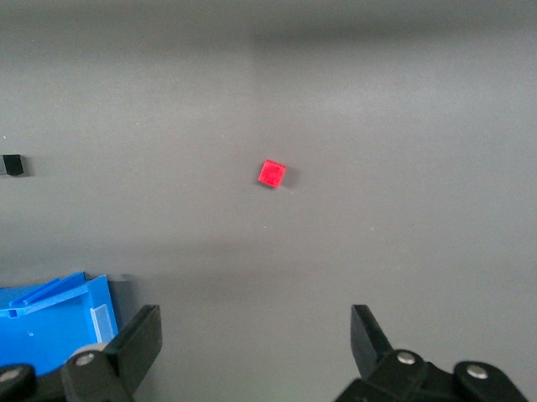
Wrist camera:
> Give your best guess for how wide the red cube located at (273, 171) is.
3.5 centimetres
